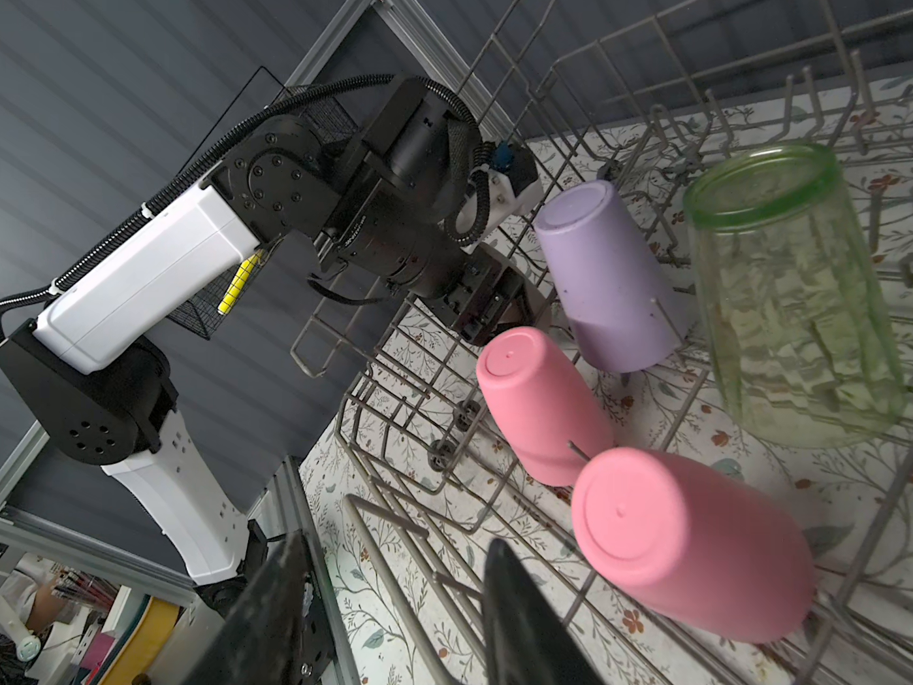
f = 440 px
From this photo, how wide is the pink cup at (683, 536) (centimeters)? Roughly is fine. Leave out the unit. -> 7
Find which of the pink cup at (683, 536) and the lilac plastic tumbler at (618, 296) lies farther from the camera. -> lilac plastic tumbler
